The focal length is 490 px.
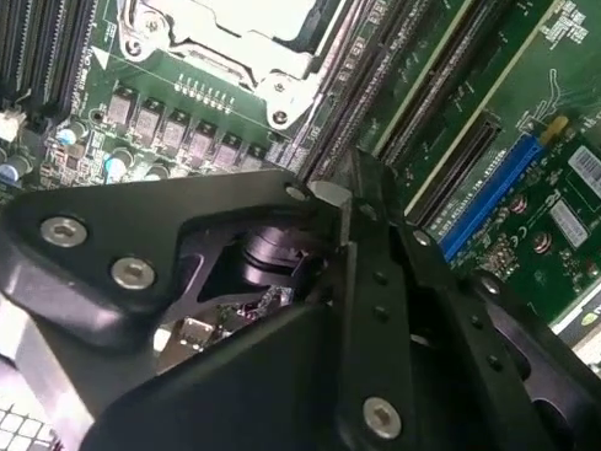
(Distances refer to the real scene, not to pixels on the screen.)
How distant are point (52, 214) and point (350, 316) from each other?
0.051 m

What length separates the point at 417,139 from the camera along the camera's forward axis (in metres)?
0.179

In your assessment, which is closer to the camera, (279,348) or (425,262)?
(279,348)

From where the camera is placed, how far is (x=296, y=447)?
0.064m

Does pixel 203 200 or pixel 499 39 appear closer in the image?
pixel 203 200

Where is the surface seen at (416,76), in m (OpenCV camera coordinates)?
(0.040, -0.052, 0.166)

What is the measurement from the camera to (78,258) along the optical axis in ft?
0.241

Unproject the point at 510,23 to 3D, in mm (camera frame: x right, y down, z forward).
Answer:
(64, -61, 141)

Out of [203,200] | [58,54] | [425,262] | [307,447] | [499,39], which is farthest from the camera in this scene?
[58,54]

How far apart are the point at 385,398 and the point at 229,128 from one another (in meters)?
0.136

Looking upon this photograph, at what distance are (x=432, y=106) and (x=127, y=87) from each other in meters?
0.111

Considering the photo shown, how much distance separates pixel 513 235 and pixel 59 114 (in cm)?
16.9

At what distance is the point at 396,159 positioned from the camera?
184 mm

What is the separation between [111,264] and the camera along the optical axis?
0.075 metres

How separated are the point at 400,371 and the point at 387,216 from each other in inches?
2.49

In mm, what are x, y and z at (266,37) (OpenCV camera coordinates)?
(-11, -62, 159)

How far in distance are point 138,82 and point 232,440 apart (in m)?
0.148

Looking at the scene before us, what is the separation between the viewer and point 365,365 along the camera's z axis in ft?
0.240

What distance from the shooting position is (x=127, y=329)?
0.072 metres

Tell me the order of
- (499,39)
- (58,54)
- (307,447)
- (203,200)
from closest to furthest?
1. (307,447)
2. (203,200)
3. (499,39)
4. (58,54)

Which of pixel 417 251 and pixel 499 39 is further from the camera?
pixel 499 39

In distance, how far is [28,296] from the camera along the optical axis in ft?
0.236

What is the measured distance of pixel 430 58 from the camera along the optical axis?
0.161m
